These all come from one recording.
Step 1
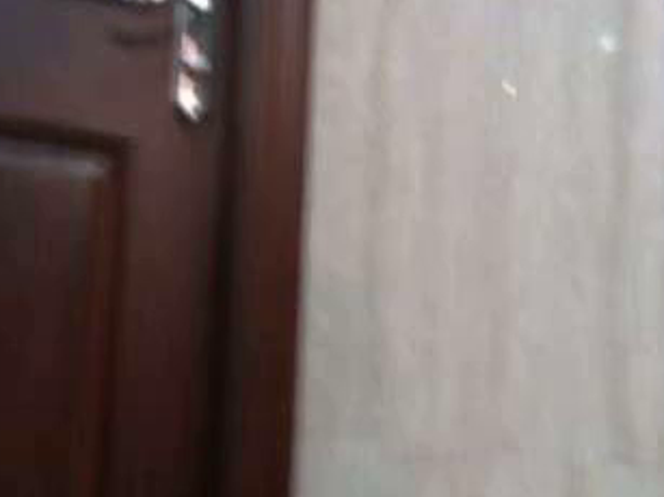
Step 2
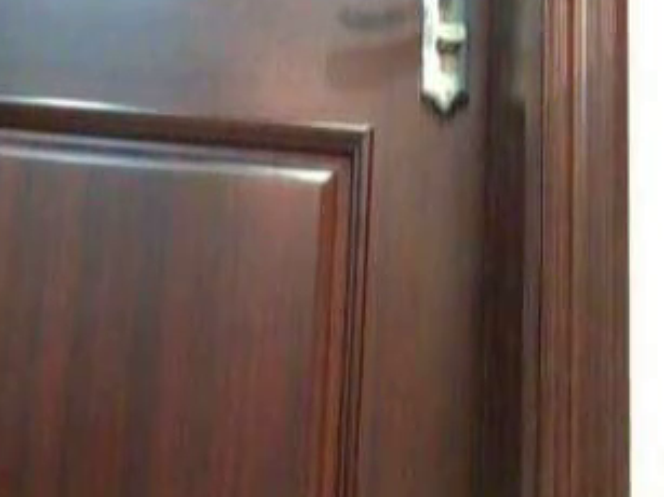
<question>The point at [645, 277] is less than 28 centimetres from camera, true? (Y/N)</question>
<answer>N.</answer>
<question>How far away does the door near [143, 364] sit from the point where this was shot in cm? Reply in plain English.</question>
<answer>The door near [143, 364] sits 66.8 centimetres from the camera.</answer>
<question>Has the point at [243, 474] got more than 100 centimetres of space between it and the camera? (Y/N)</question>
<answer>N.</answer>
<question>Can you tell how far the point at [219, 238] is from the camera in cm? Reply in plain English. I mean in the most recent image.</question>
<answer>The distance between the lens and the point at [219, 238] is 70.1 centimetres.</answer>
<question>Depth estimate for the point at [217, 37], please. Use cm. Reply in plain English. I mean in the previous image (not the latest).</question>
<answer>The z-distance from the camera to the point at [217, 37] is 91.0 centimetres.</answer>
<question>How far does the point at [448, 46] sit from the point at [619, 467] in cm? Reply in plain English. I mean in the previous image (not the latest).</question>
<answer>The actual distance between the point at [619, 467] and the point at [448, 46] is close to 43.8 centimetres.</answer>
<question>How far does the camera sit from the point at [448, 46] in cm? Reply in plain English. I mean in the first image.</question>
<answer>From the lens, the point at [448, 46] is about 92.1 centimetres away.</answer>
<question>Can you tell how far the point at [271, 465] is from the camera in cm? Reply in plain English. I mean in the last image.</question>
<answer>The point at [271, 465] lies at roughly 66.1 centimetres from the camera.</answer>
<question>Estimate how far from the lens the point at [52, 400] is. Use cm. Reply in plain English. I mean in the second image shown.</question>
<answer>The distance between the lens and the point at [52, 400] is 65.0 centimetres.</answer>
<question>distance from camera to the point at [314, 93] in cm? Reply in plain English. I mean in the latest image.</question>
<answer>From the lens, the point at [314, 93] is about 74.3 centimetres away.</answer>
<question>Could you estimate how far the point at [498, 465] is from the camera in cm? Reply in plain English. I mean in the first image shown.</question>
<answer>Relative to the camera, the point at [498, 465] sits at a depth of 85.1 centimetres.</answer>
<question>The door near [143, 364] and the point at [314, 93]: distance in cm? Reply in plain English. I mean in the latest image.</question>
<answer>The real-world distance between the door near [143, 364] and the point at [314, 93] is approximately 26.9 centimetres.</answer>
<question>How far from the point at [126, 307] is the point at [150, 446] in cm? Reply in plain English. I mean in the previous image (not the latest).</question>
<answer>The distance from the point at [150, 446] to the point at [126, 307] is 12.8 centimetres.</answer>
